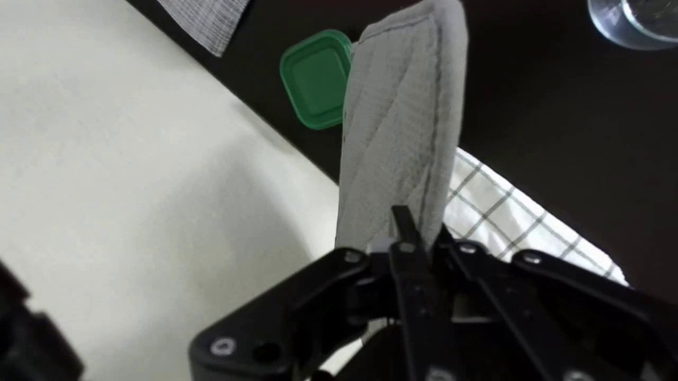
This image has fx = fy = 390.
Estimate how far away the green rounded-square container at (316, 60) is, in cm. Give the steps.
Physical size ≈ 9.6 cm
Opposite edges: (313, 128), (316, 34)
Size in the image = sqrt((316 - 313)^2 + (128 - 34)^2) = 94 px
Depth = focal length * physical size / size in the image = 390 * 9.6 / 94 = 39.8 cm
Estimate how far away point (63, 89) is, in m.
0.406
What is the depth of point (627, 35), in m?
0.288
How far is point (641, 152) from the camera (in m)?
0.334
